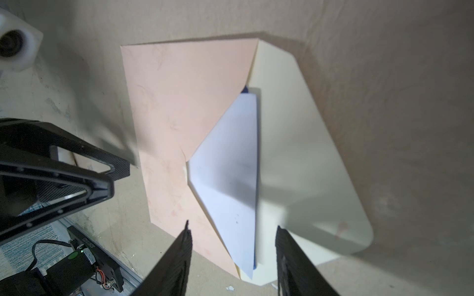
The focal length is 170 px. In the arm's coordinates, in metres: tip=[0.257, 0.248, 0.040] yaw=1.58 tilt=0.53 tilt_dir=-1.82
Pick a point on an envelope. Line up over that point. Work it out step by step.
Envelope: at (186, 79)
Where the gripper would land: (249, 214)
Gap right in the picture ≈ -0.042 m
Gap up in the picture ≈ 0.081 m
Picture right, in the arm's axes = (cos(yaw), sin(yaw)) = (cos(1.58), sin(1.58)) = (-0.009, 1.000)
Picture up, in the arm's axes = (-sin(yaw), cos(yaw)) = (-1.000, -0.009)
Move = gap right × picture right + gap up × picture up = -0.042 × (-0.009, 1.000) + 0.081 × (-1.000, -0.009) = (-0.081, -0.043) m
New position = tip + move = (0.257, 0.248) + (-0.081, -0.043) = (0.176, 0.205) m
Length of the move = √((-0.081)² + (-0.043)²) = 0.092 m
Lined up to begin with (within 0.02 m)? 0.092 ≥ 0.02, so no
